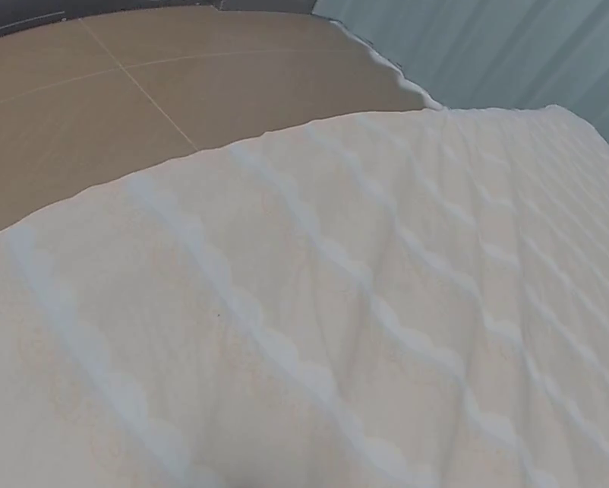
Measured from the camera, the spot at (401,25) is 1751 mm away.
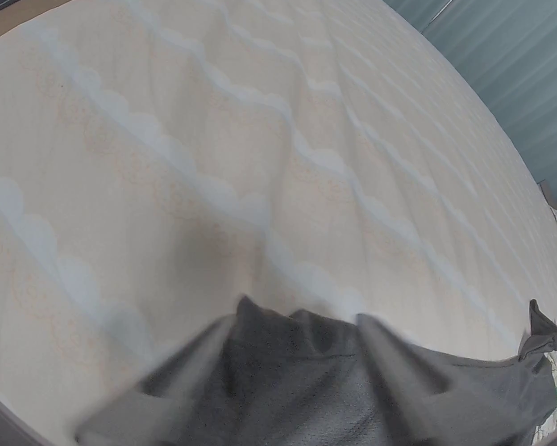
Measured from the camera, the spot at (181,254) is 105 mm away.
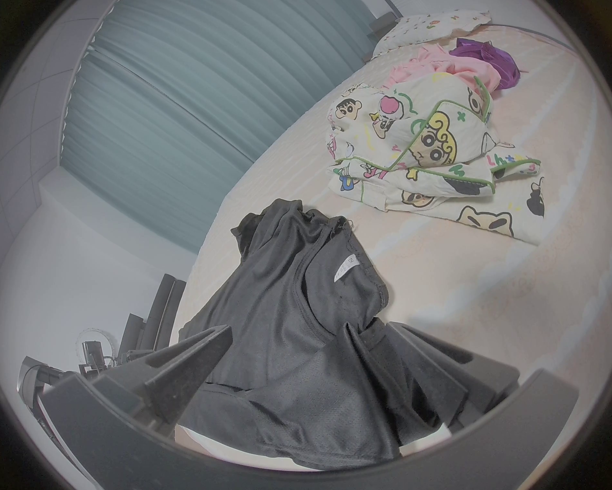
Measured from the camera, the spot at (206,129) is 1153 mm away.
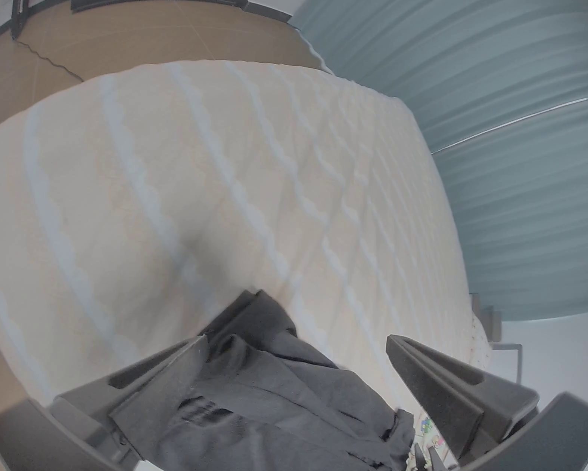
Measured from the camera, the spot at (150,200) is 134 mm away.
